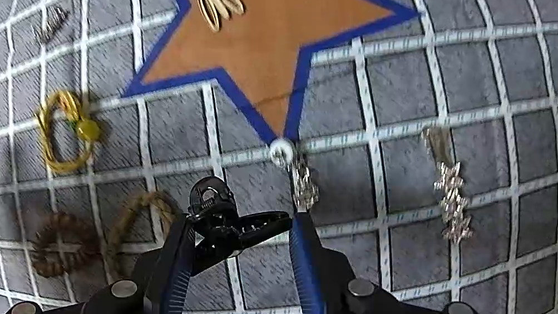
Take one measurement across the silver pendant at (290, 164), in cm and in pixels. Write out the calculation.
Actual span ≈ 3.8 cm
Edge pixels: (277, 138), (312, 207)
Apparent span = √((312 − 277)² + (207 − 138)²) = 77 px
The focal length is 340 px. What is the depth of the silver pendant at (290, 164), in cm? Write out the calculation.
Distance from the camera = focal length × actual span ÷ apparent span = 340 × 3.8 ÷ 77 = 16.8 cm
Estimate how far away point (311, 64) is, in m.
0.165
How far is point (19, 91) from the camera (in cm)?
21.1
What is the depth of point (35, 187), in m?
0.205
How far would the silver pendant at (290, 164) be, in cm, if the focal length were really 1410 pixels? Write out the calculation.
Distance from the camera = focal length × actual span ÷ apparent span = 1410 × 3.8 ÷ 77 = 69.6 cm
